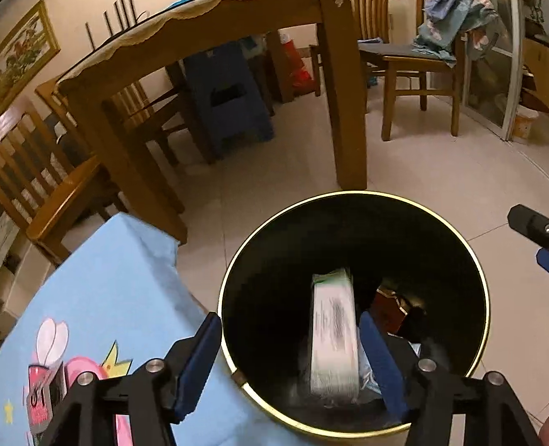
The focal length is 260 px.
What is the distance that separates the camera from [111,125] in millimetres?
588

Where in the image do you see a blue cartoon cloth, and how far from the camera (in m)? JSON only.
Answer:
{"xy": [113, 289], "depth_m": 0.219}

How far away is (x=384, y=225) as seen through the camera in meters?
0.280

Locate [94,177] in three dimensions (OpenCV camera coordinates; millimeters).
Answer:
(-596, -167, 683)

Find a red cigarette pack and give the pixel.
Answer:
[391, 310]

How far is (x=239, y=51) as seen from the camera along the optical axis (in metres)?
1.034

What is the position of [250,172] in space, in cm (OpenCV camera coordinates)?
(-11.8, -24.2, 120.8)

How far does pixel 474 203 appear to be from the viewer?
0.738m

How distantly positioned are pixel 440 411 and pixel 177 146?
1.922m

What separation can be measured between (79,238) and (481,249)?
198.7 centimetres

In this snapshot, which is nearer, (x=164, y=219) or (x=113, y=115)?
(x=113, y=115)

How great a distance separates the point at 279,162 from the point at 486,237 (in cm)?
94.5

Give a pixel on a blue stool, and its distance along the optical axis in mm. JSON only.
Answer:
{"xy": [230, 98], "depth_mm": 1215}

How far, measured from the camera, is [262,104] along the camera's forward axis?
1.224 m

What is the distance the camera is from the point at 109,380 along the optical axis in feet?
0.201

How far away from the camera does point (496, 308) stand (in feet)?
1.579

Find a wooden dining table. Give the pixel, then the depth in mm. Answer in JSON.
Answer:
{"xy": [342, 90], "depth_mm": 627}

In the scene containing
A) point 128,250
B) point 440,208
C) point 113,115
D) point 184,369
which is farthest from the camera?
point 440,208

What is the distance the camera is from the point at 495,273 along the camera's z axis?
0.547 m

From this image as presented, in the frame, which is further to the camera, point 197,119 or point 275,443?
point 197,119

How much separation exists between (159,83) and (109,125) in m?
1.436
